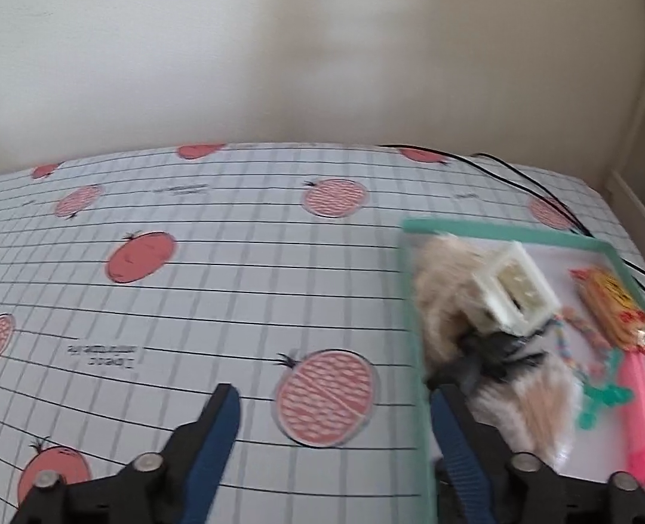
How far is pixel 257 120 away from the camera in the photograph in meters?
0.52

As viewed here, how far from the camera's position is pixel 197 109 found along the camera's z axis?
0.50 metres

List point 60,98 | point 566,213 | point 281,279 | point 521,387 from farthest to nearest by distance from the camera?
1. point 60,98
2. point 566,213
3. point 281,279
4. point 521,387

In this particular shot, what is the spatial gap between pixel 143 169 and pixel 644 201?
0.81m

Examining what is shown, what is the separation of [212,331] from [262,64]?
38.5 cm

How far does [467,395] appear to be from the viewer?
19.8 centimetres

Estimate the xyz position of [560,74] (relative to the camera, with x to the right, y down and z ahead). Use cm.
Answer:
(34.2, -28.7, 40.5)

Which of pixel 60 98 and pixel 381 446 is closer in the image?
pixel 381 446

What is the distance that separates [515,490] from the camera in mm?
60

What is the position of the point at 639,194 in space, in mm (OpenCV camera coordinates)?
(556, -139, 463)

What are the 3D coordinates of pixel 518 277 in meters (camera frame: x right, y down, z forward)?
(0.118, 0.007, 0.199)

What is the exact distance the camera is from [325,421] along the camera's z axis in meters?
0.21

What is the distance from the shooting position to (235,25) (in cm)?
41.7

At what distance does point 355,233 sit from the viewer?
33.4 cm

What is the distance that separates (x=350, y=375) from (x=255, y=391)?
0.206 feet

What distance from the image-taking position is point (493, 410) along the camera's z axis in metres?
0.19

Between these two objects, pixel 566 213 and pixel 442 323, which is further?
pixel 566 213

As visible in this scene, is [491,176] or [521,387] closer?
[521,387]

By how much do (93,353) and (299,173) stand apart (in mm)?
283

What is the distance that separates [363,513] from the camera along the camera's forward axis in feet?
0.54

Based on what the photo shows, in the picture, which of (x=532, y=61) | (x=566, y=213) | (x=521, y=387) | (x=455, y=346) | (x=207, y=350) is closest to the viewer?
(x=521, y=387)

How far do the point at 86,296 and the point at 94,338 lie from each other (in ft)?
0.17

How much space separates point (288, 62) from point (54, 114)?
1.425ft
